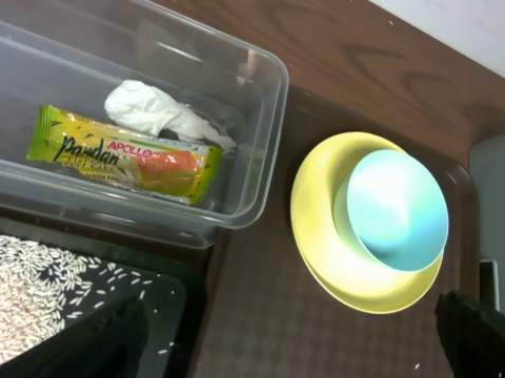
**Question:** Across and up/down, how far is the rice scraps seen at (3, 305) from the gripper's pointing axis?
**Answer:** left 195 millimeters / down 99 millimeters

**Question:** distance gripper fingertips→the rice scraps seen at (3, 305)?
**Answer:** 240 millimeters

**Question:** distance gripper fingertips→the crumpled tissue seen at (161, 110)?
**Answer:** 230 millimeters

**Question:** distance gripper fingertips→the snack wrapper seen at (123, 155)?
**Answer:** 226 millimeters

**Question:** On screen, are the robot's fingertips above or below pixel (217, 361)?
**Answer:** above

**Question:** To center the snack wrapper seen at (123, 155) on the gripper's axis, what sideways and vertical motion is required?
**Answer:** left 133 millimeters / down 22 millimeters

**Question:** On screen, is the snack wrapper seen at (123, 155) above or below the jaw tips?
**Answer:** above

